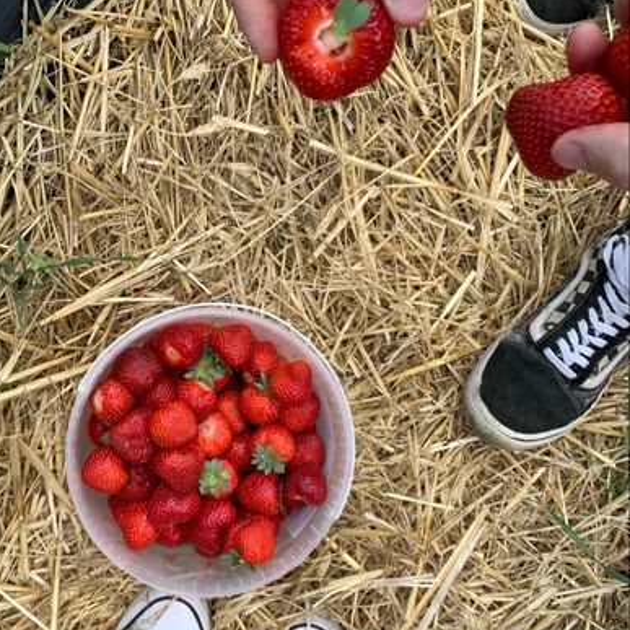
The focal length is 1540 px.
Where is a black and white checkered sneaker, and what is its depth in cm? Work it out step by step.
Location: (557, 354)
Edge pixels: (492, 441), (629, 222)
Size in pixels = √((629 - 492)² + (441 - 222)²) = 258 px
Actual size ≈ 20.3 cm
Depth = focal length · actual size / size in pixels = 1540 · 20.3 / 258 = 121.2 cm
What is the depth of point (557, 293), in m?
1.220
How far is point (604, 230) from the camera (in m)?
1.219
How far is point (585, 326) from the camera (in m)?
1.207
